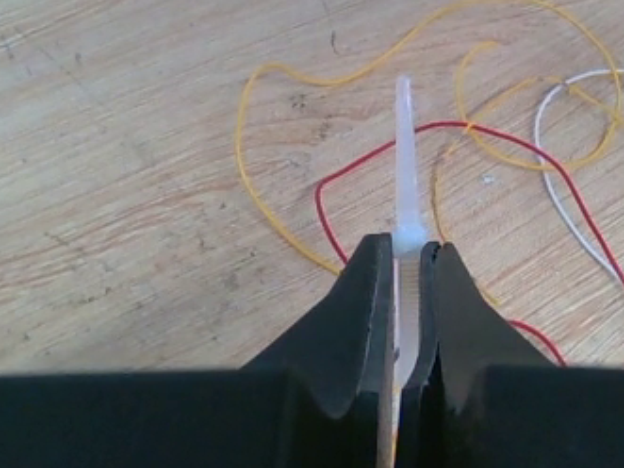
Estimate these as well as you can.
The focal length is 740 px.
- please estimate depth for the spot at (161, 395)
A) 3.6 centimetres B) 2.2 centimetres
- A)
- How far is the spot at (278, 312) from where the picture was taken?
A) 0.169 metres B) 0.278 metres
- B)
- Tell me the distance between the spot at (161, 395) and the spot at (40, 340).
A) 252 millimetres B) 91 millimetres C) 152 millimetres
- A)
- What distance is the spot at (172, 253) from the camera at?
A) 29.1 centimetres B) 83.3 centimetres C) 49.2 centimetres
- A)
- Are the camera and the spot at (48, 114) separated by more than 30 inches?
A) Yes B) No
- B)
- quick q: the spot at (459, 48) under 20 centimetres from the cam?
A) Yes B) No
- B)
